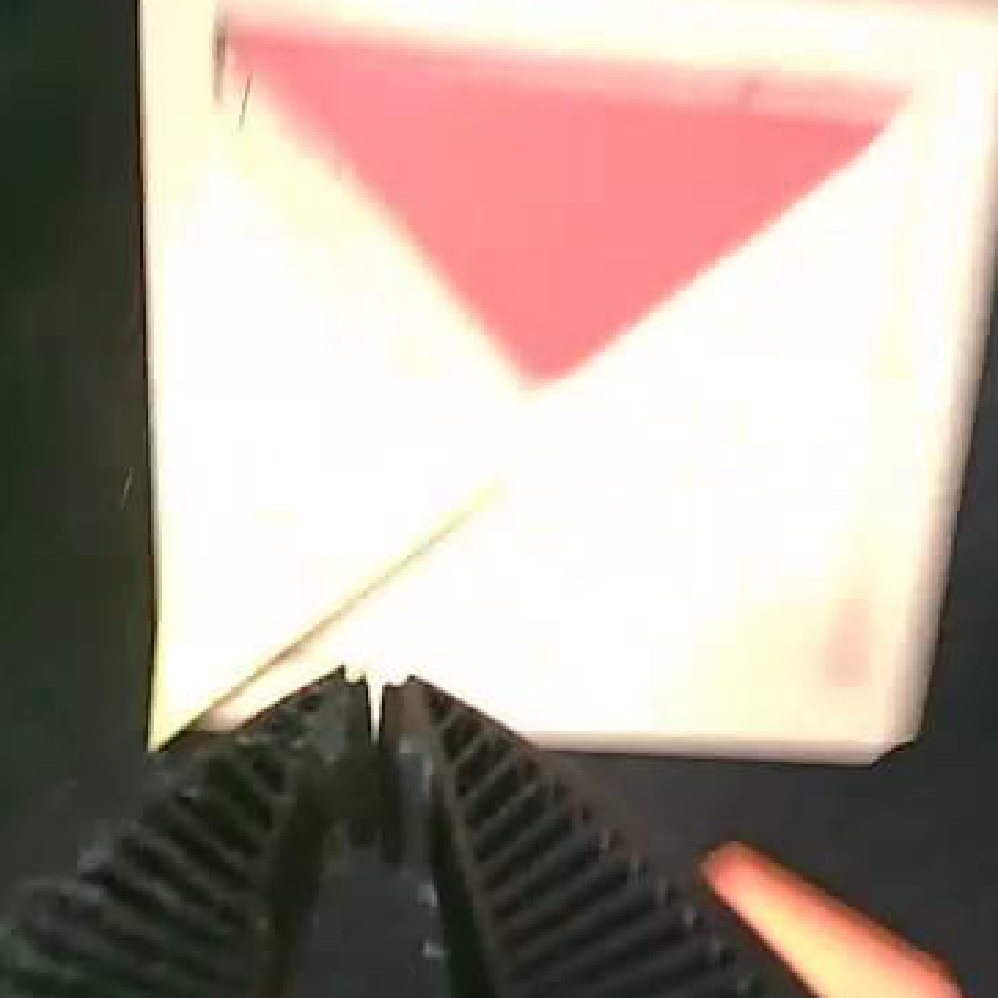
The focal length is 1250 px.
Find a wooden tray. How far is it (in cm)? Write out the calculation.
Position in the image: (944, 309)
Edge pixels: (148, 331), (978, 358)
Apparent span = √((978 − 148)² + (358 − 331)²) = 830 px
Real span ≈ 12.8 cm
Distance = focal length × real span ÷ apparent span = 1250 × 12.8 ÷ 830 = 19.3 cm
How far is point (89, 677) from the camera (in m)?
0.21
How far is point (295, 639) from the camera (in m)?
0.21
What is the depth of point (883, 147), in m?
0.18
